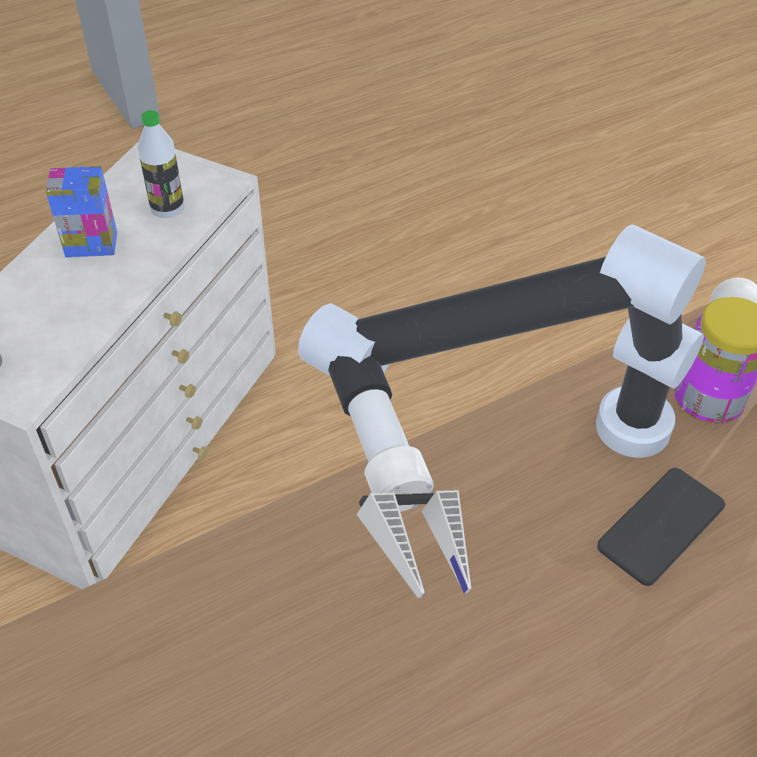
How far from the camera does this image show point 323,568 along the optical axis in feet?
3.684

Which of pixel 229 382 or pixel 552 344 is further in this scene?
pixel 552 344

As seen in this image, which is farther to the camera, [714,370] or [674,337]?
[714,370]

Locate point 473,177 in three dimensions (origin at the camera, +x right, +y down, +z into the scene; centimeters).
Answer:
(26.0, -54.9, 286.7)

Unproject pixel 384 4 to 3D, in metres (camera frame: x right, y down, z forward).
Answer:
(0.019, -1.227, 3.445)

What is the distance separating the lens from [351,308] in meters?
2.541

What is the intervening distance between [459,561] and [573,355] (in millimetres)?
1587

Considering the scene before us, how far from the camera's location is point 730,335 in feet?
3.798

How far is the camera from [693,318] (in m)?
1.367

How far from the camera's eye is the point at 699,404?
123.1cm

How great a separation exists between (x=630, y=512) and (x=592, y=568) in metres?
0.082

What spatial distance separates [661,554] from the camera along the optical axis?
3.697 feet

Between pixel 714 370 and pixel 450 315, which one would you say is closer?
pixel 450 315

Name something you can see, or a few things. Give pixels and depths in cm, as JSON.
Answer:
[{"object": "jar", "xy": [722, 362], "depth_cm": 116.9}]

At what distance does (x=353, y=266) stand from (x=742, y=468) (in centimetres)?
155.3

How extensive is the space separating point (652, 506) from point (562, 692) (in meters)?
0.247

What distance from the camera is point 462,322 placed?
3.259ft

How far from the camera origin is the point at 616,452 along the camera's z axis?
1226 millimetres
